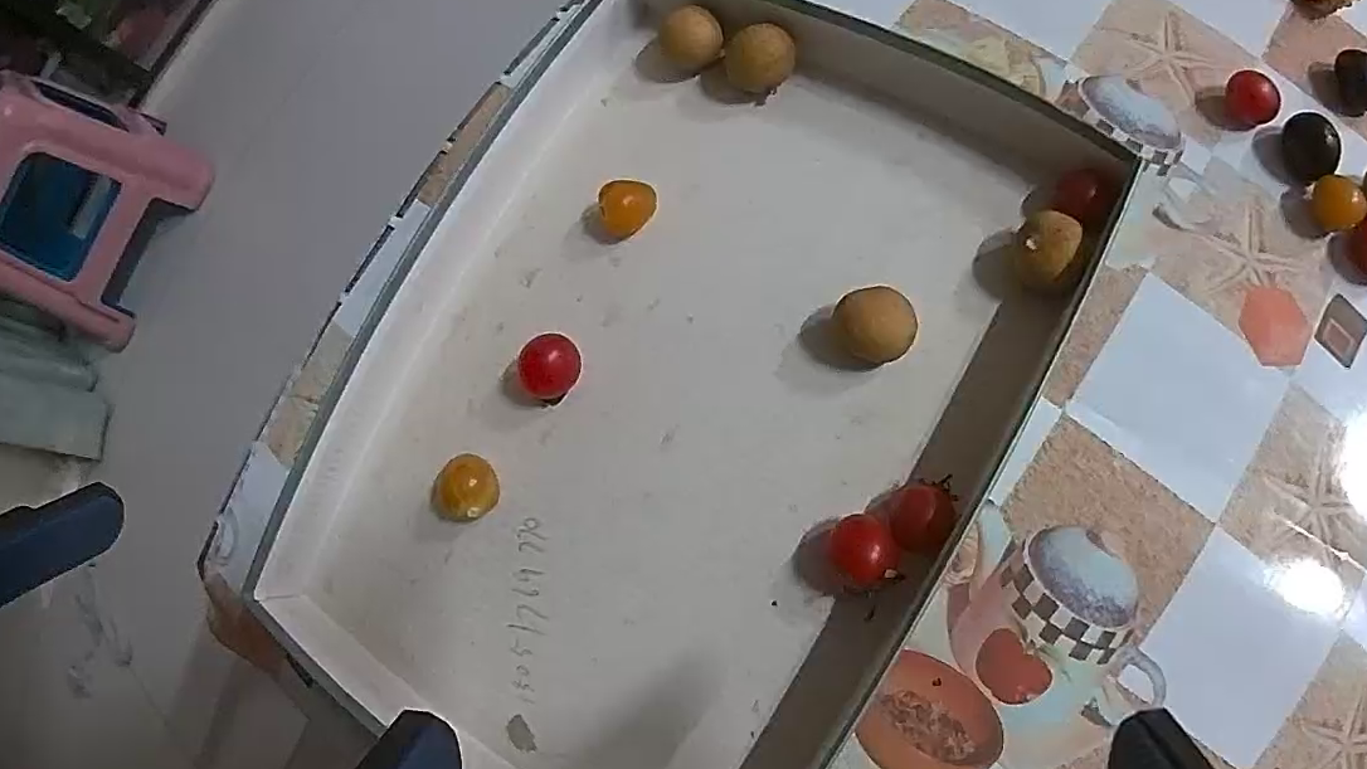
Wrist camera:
> So that the arms' paths don't cross, which object should the left-hand arm in the image handle, the red tomato at column 548, row 363 or the brown longan?
the red tomato
> To make the red tomato at column 548, row 363's bounding box enclose the brown longan as well, do you extend it on the left or right side?
right
